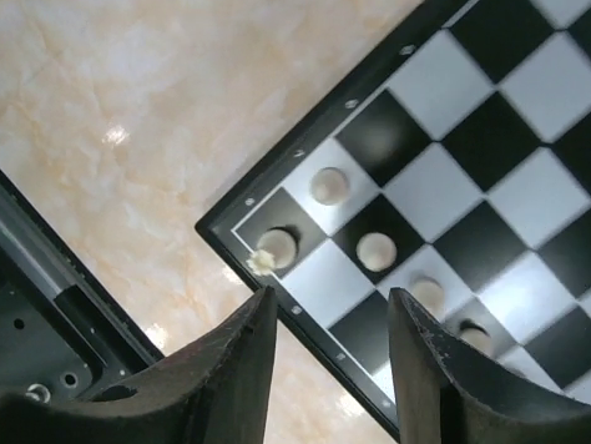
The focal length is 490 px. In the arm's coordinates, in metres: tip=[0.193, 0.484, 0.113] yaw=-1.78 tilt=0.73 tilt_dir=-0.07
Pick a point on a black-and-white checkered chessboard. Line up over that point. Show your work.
Black-and-white checkered chessboard: at (546, 159)
Spot straight below the gripper: (355, 252)
Error right in the picture ~ 0.081 m
Error up in the picture ~ 0.043 m
Picture right, in the arm's axes = (cos(yaw), sin(yaw)) = (cos(-1.78), sin(-1.78)) = (-0.208, -0.978)
Picture up, in the arm's axes = (-sin(yaw), cos(yaw)) = (0.978, -0.208)
Move = error right * picture right + error up * picture up = 0.081 * (-0.208, -0.978) + 0.043 * (0.978, -0.208) = (0.025, -0.088) m
Target = tip + move = (0.193, 0.484) + (0.025, -0.088) = (0.218, 0.396) m
Distance to move = sqrt(0.025**2 + (-0.088)**2) = 0.091 m
Lined up before moving (within 0.02 m)? 0.091 >= 0.02, so no
